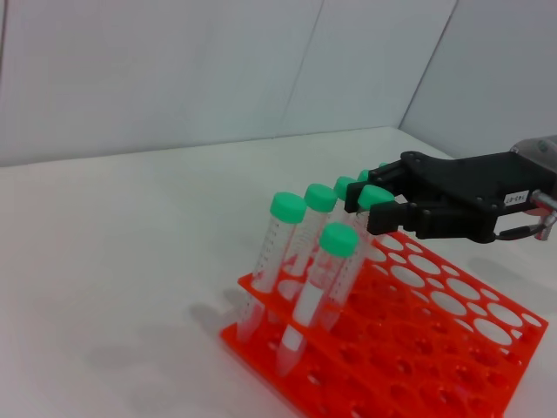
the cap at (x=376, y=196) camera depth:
0.34 m.
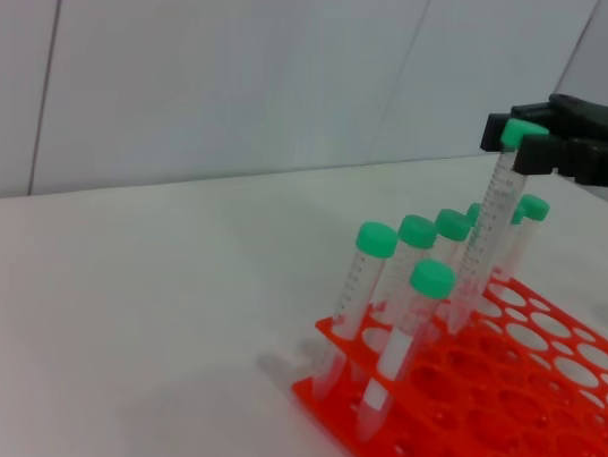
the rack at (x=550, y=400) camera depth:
0.39 m.
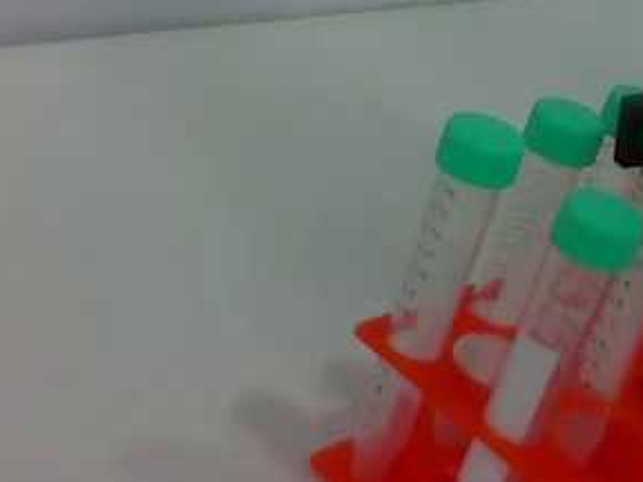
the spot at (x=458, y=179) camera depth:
0.33 m.
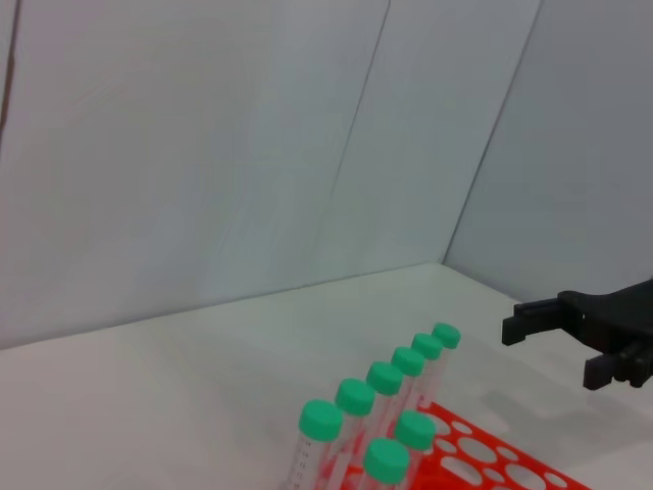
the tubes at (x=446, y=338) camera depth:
0.44 m.
